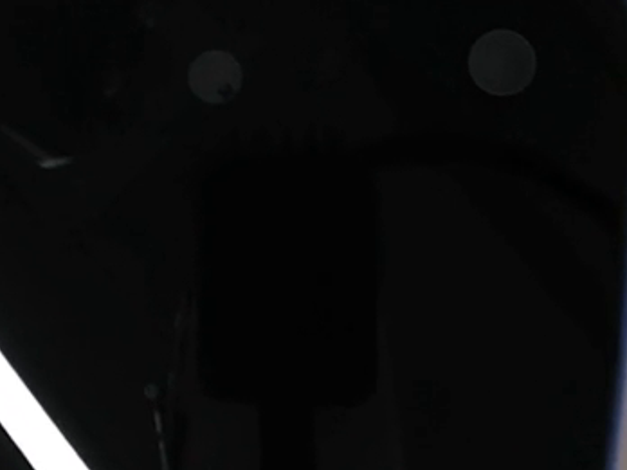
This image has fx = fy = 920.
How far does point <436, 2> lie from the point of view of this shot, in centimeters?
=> Approximately 9.6 centimeters
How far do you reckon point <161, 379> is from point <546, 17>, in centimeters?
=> Approximately 5.7 centimeters
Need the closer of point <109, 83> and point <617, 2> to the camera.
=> Point <109, 83>
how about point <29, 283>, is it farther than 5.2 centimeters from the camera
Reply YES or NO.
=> YES
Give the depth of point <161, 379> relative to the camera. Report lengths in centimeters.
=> Approximately 9.1 centimeters
